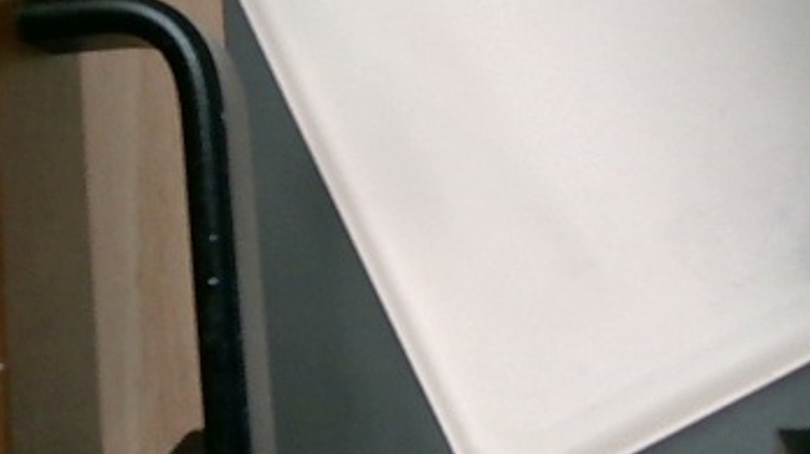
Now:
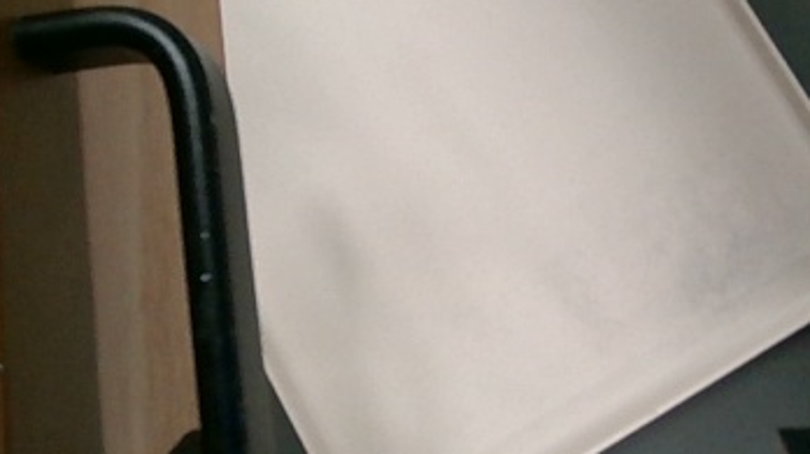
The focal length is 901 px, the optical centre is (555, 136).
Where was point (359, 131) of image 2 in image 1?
[486, 74]
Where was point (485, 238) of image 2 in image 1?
[609, 192]
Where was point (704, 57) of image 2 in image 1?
out of view
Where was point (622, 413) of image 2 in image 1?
[736, 373]
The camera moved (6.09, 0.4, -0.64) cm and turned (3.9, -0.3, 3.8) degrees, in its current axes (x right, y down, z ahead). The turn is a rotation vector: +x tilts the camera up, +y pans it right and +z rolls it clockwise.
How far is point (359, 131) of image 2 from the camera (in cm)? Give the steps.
Same point in image 1: (486, 74)
Lens distortion: small
Corrected for the turn = (486, 74) rotated by (-3.9, 0.3, -3.8) degrees = (489, 140)
Disparity in x = 489 - 359 = 130 px
Pixels from centre = 489 - 555 = -66 px
Depth = (focal length · move right - pixels from centre · move ahead) / disparity = (901 · 6.09 - (-66) · (-0.64)) / 130 = (5487.09 - 42.24) / 130 = 5444.85 / 130 = 41.9 cm
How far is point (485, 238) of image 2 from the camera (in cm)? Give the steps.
Same point in image 1: (609, 192)
Lens distortion: small
Corrected for the turn = (609, 192) rotated by (-3.9, 0.3, -3.8) degrees = (620, 250)
Disparity in x = 620 - 485 = 135 px
Pixels from centre = 620 - 555 = 65 px
Depth = (focal length · move right - pixels from centre · move ahead) / disparity = (901 · 6.09 - 65 · (-0.64)) / 135 = (5487.09 - (-41.6)) / 135 = 5528.69 / 135 = 41.0 cm
